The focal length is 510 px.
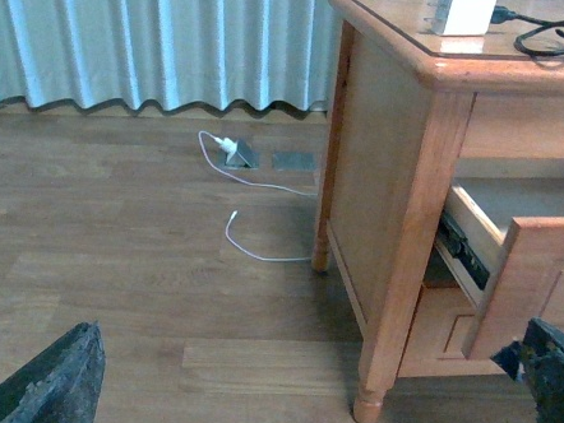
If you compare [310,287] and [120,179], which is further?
[120,179]

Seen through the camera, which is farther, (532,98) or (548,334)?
(532,98)

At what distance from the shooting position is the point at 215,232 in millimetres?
1119

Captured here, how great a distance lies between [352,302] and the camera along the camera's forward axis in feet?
2.462

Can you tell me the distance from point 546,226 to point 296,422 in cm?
46.3

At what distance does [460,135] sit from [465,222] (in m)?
0.080

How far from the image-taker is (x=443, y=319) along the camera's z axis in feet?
1.931

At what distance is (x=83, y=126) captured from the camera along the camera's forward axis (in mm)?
1599

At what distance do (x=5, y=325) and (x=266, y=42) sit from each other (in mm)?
1151

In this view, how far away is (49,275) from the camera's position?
950 mm

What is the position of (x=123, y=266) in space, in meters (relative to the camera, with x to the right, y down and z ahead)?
(-0.316, 0.111, 0.993)

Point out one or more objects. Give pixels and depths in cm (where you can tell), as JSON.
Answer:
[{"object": "curtain", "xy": [103, 5], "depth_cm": 154.4}, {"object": "charger", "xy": [466, 12], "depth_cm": 47.0}, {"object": "thin white cable", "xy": [263, 259]}, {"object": "bare floor", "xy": [103, 312], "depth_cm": 87.5}]

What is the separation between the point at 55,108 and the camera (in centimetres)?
170.7

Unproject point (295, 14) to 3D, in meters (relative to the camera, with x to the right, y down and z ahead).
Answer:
(0.039, -0.607, 1.612)

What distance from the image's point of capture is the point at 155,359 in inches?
31.04

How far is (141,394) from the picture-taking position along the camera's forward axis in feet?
2.389

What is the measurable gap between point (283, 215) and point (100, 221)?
420 millimetres

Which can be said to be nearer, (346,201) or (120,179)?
(346,201)
